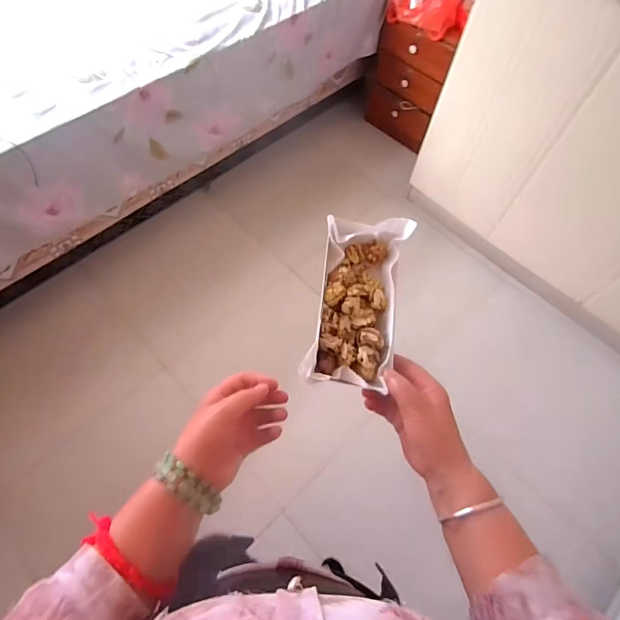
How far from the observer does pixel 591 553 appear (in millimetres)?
1475

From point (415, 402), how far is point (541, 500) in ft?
4.97

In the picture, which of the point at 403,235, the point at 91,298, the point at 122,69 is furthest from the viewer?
the point at 91,298

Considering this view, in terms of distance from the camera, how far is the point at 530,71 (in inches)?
43.99

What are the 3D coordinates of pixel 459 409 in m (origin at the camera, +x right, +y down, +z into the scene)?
(0.641, 0.424, 1.809)

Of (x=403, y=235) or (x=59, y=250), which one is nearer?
(x=403, y=235)

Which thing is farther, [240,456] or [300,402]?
[300,402]

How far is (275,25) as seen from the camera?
1251mm

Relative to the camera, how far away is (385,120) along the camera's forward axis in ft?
5.71

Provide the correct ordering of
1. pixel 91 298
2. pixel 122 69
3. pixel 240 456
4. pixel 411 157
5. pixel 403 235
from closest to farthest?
pixel 240 456, pixel 403 235, pixel 122 69, pixel 91 298, pixel 411 157

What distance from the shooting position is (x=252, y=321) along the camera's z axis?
132.5 cm

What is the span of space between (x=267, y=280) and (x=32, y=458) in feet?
3.10

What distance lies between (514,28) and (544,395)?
1274 millimetres

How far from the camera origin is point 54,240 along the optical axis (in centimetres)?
128.0

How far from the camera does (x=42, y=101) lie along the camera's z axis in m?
1.02

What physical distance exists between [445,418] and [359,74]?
175.0cm

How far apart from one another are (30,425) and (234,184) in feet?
3.73

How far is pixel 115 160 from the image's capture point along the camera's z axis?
1172mm

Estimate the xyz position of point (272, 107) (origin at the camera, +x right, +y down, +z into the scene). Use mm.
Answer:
(-144, -768, 1516)

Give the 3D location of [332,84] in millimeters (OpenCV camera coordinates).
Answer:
(95, -963, 1717)

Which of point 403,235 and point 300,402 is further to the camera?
point 300,402

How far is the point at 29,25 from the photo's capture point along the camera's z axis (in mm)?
1147

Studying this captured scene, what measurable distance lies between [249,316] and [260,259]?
213 mm
